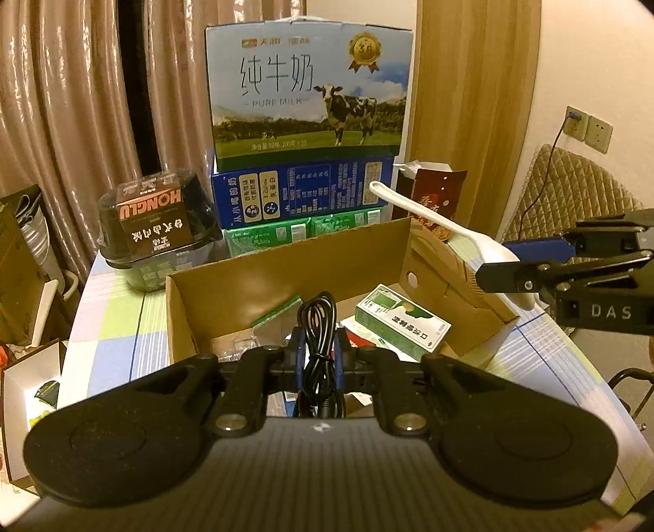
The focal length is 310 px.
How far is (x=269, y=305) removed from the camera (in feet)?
1.399

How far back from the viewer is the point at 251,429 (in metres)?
0.057

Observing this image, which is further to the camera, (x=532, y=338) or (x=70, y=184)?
(x=70, y=184)

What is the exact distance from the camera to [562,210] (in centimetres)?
73.1

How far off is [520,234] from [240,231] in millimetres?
925

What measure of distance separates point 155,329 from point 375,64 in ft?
1.728

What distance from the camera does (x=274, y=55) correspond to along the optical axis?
0.322 metres

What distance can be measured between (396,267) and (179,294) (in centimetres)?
33.5

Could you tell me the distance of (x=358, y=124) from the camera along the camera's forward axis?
0.422 m

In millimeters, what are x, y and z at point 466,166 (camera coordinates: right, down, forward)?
(449, -294, 843)

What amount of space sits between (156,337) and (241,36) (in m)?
0.452

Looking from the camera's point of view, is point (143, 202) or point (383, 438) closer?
point (383, 438)

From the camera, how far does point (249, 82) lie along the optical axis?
33.8cm

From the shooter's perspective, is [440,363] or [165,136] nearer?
[440,363]

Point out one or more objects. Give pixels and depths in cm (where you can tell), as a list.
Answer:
- open cardboard box (286,262): 39.7 cm
- checked tablecloth (119,319): 43.9 cm
- green medicine carton (403,323): 38.4 cm
- bundled black cable (318,344)

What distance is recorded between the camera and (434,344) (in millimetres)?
358

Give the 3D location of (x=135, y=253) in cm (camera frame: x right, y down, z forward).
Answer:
(-29.7, -1.1, 41.8)

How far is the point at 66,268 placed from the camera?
1.299 meters
